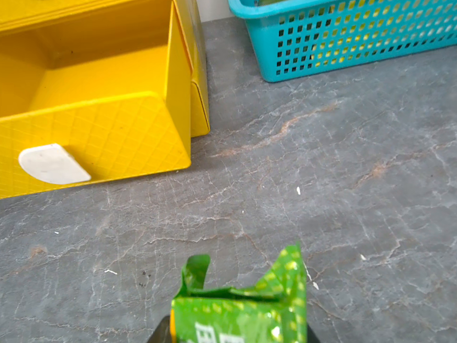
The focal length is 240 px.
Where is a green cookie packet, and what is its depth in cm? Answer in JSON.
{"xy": [237, 330], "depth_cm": 6.4}
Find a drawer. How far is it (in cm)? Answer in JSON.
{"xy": [82, 83], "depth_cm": 25.8}
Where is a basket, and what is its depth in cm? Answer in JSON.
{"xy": [374, 21], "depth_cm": 27.0}
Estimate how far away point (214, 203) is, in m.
0.26
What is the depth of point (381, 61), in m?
0.33
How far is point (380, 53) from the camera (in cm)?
31.5
